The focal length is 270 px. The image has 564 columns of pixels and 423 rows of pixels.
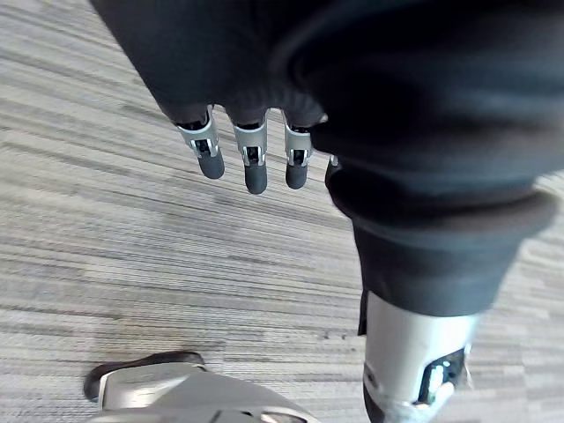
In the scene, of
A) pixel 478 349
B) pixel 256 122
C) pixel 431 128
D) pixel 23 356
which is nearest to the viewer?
pixel 431 128

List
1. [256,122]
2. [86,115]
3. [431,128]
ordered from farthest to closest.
[86,115] → [256,122] → [431,128]

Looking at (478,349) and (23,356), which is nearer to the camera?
(23,356)

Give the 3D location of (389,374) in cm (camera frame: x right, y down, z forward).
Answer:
(3.2, 4.9, 8.6)

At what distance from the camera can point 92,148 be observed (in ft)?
1.76

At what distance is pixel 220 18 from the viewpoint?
6.2cm

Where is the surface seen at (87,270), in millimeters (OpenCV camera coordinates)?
(-381, 92, 502)

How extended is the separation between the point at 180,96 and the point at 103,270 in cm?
54.3

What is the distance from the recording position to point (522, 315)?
36.80 inches

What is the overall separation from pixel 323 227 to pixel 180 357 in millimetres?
433

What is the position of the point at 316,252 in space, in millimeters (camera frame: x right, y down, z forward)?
(71, 79, 680)

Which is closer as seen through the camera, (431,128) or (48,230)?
(431,128)

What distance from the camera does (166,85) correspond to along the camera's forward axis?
0.288ft

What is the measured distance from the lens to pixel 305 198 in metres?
0.69

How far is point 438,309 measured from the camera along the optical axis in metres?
0.07

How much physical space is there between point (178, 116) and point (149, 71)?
38 millimetres

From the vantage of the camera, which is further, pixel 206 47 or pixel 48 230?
pixel 48 230

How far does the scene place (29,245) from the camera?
0.48 meters

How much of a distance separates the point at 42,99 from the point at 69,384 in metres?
0.54

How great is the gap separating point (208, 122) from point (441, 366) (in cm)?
14.4

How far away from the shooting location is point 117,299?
0.51 metres

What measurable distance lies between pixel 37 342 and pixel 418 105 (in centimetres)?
66.0

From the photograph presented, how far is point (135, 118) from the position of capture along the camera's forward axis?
1.880 ft
